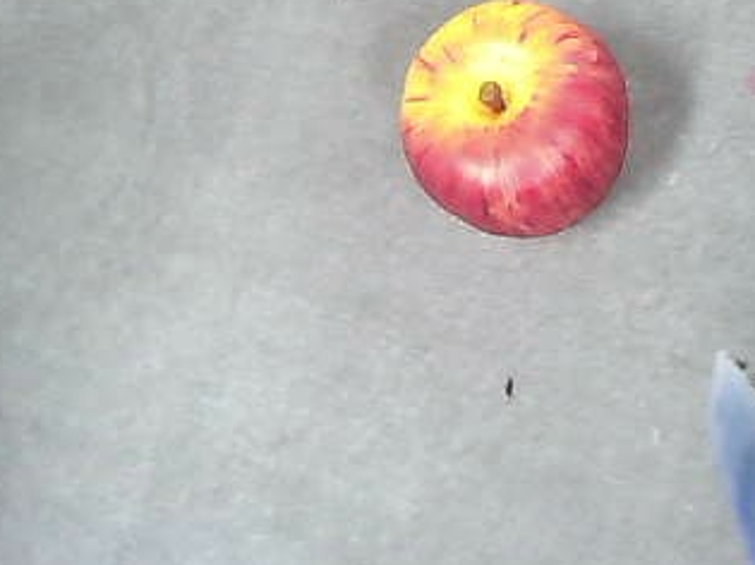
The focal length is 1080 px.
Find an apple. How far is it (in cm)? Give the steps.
Location: (516, 116)
Edge pixels: (401, 117), (629, 117)
Apparent span = 629 − 401 = 228 px
Real span ≈ 6.8 cm
Distance from the camera = focal length × real span ÷ apparent span = 1080 × 6.8 ÷ 228 = 32.2 cm
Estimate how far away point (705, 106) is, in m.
0.37
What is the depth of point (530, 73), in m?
0.32
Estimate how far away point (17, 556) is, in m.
0.37
